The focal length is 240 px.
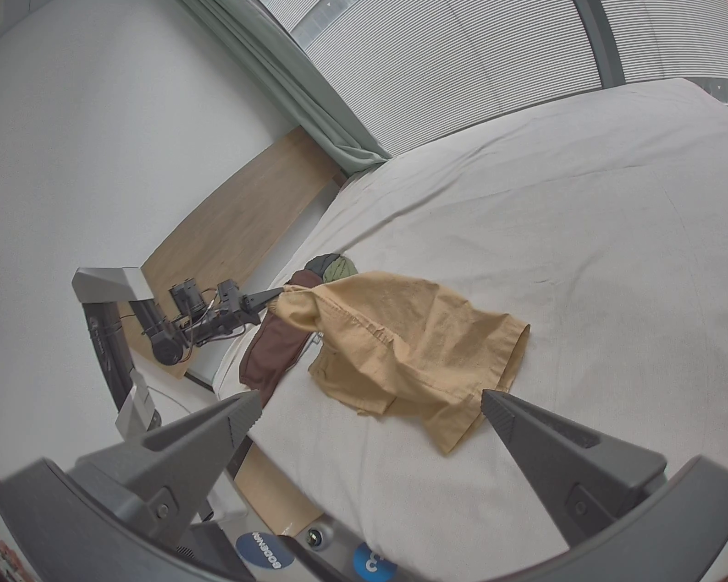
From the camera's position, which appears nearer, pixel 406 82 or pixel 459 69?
pixel 459 69

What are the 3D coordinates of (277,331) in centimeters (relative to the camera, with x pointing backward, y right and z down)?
(-66.8, -25.2, 11.9)

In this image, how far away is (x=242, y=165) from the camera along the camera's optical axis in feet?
3.518

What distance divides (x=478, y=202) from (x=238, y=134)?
1.267m

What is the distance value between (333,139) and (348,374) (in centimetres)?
130.3

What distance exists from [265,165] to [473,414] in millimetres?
1354

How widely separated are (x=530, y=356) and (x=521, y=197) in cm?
38.7

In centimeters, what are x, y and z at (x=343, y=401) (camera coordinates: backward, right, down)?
(-43.7, -4.0, 21.3)

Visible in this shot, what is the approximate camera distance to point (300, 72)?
94.0 cm

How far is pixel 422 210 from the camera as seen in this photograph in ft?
2.271

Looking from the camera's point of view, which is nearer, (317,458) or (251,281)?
(317,458)

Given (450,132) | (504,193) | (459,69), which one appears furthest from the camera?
(450,132)

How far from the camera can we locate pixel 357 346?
402 mm

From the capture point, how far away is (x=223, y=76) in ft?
3.065

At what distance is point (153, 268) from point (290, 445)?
0.865 meters

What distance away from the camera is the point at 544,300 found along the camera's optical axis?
1.031 feet

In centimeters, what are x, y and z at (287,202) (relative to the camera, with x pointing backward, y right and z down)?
(-120.0, -41.7, -47.7)

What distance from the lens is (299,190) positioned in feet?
4.103

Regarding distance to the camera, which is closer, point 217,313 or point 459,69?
point 217,313

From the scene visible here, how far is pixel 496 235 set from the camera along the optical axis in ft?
1.494

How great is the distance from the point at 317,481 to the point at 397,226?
2.246 ft

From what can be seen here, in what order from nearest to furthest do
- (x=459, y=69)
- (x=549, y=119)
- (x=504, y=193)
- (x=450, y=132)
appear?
(x=504, y=193), (x=549, y=119), (x=459, y=69), (x=450, y=132)

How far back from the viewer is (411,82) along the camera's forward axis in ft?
3.058
